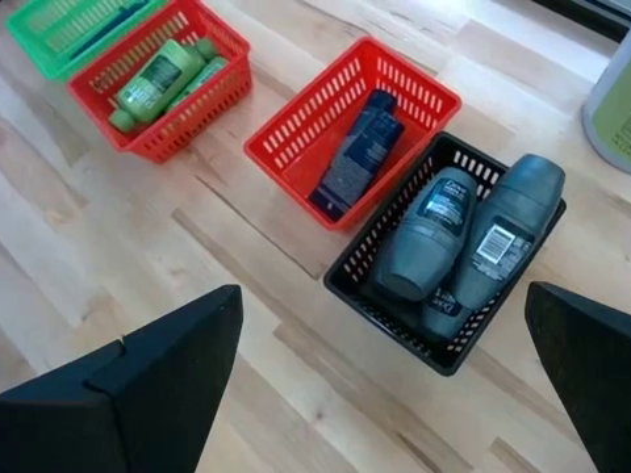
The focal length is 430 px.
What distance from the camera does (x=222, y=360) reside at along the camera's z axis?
9.6cm

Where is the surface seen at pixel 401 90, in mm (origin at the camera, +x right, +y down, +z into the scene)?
(78, -132, 377)

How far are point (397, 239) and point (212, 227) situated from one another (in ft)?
0.652

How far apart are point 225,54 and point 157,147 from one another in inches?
4.87

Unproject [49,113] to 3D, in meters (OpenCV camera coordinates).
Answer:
(-0.295, -0.137, 0.499)

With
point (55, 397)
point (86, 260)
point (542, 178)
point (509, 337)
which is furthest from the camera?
point (86, 260)

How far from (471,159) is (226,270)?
22.9cm

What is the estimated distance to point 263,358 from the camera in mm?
355

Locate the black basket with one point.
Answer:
(388, 296)

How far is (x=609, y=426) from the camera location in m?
0.074

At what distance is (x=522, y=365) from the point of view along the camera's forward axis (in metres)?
0.310

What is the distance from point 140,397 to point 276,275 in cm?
31.0

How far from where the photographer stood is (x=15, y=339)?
1.347 ft

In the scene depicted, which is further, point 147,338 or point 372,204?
point 372,204

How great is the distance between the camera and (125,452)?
0.063 metres

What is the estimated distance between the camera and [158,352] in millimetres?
72

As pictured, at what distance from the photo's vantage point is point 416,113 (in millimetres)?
384

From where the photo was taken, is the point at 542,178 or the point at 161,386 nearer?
the point at 161,386
